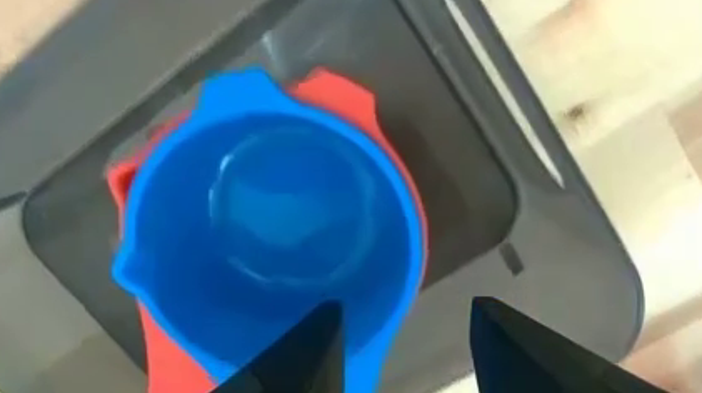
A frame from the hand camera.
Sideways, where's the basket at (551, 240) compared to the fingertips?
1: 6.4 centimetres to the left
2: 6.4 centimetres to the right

2

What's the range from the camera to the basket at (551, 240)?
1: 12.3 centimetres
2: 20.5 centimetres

2

